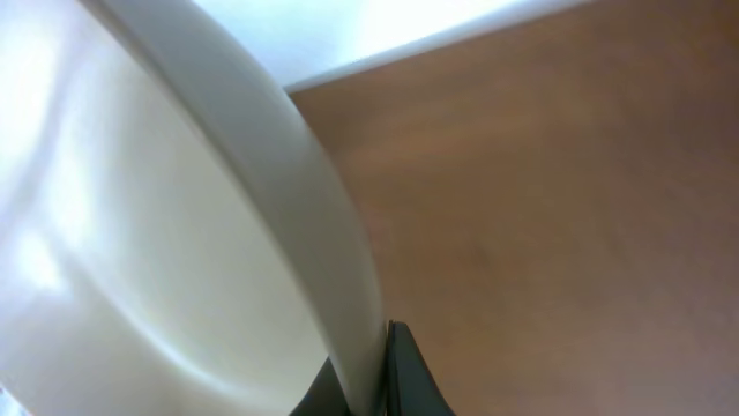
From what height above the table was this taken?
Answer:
The camera is at 14.8 inches.
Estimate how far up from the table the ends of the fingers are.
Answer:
I'd estimate 11.1 inches.
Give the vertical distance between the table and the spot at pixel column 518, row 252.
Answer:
It's 0.0 inches up.
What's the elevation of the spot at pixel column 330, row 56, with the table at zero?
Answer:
It's 0.8 inches up.
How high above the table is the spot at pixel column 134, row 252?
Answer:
It's 11.1 inches up.
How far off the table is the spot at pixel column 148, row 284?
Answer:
It's 10.7 inches up.
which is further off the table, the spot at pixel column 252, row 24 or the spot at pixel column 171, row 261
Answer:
The spot at pixel column 171, row 261 is higher.
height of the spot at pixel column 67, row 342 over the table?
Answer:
It's 10.8 inches up.
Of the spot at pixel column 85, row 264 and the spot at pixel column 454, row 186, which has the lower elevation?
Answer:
The spot at pixel column 454, row 186 is lower.
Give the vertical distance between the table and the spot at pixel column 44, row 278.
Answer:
It's 11.3 inches up.
